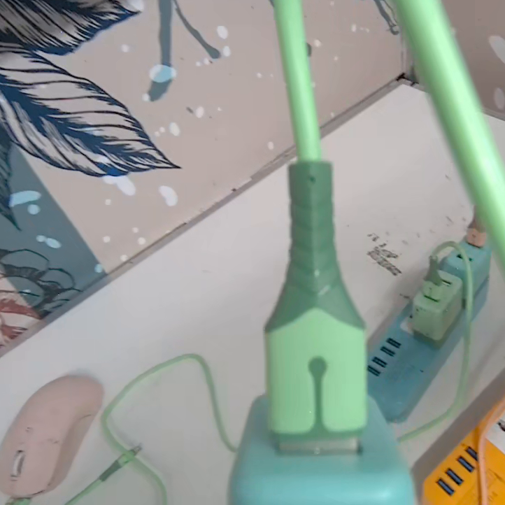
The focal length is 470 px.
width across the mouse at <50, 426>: 5.6 centimetres
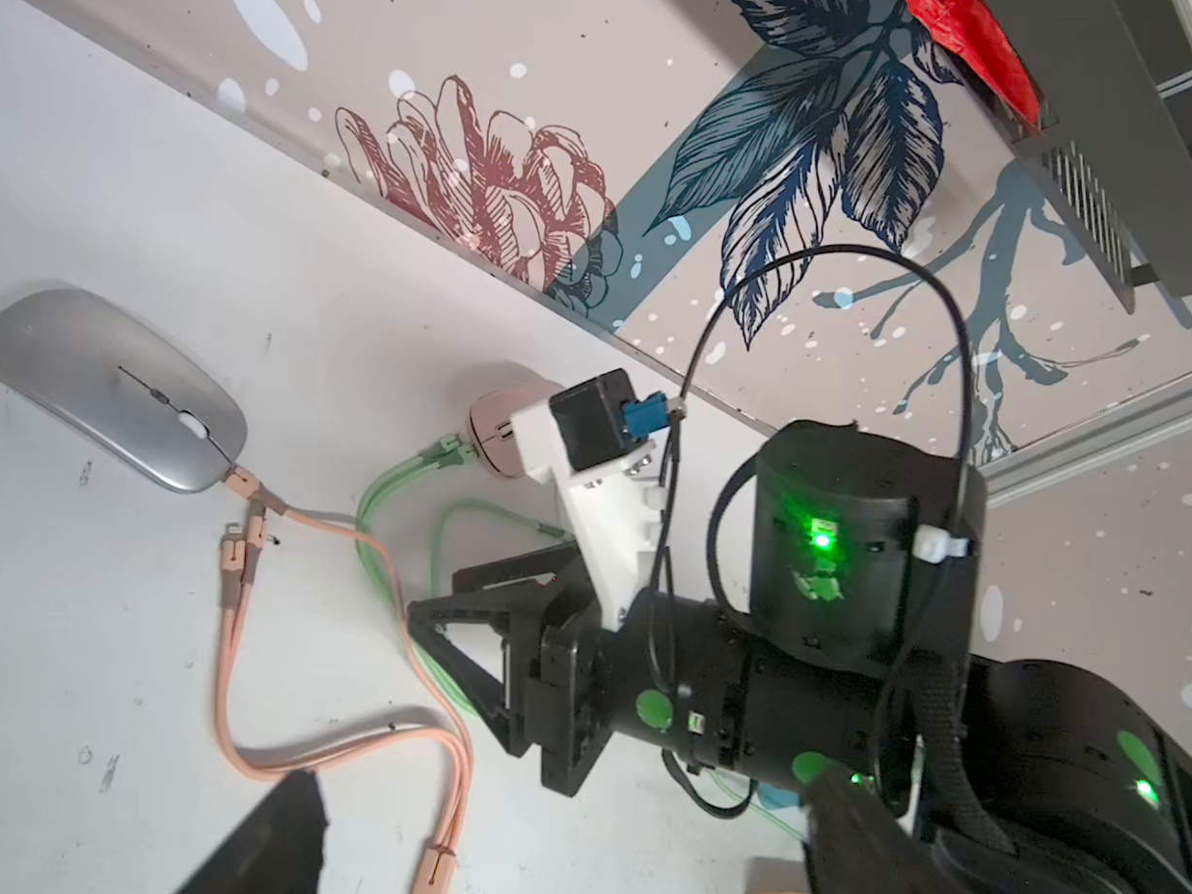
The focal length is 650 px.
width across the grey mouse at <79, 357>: 5.7 centimetres
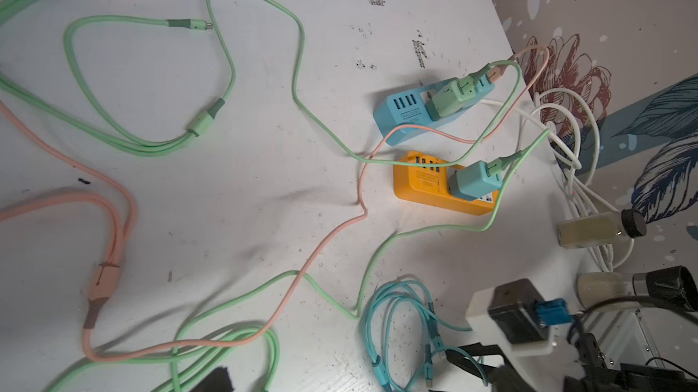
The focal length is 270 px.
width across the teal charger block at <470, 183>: 4.6 centimetres
